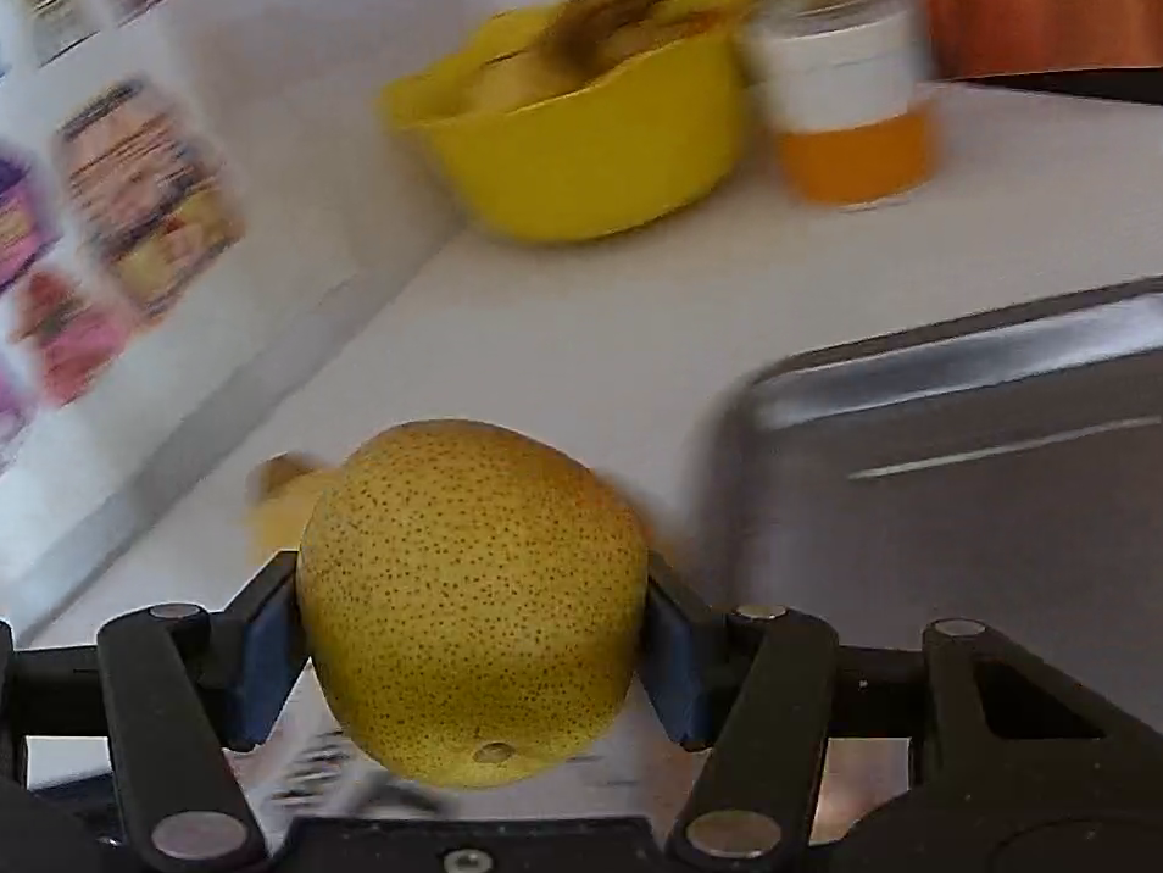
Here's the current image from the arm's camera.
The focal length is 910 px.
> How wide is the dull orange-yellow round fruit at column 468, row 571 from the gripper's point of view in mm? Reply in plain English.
It's about 45 millimetres across.
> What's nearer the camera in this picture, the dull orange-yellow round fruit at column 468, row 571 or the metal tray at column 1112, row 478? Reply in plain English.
Closer: the dull orange-yellow round fruit
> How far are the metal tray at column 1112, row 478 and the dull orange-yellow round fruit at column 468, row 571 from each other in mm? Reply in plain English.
Around 219 millimetres.
